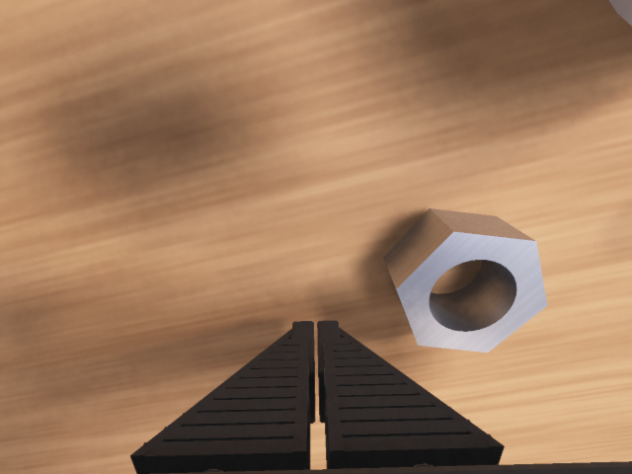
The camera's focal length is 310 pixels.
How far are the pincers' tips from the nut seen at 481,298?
5.7 cm
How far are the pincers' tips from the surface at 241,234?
4.5 cm
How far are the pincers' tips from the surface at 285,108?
7.5 cm
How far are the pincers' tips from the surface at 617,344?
11.9 cm
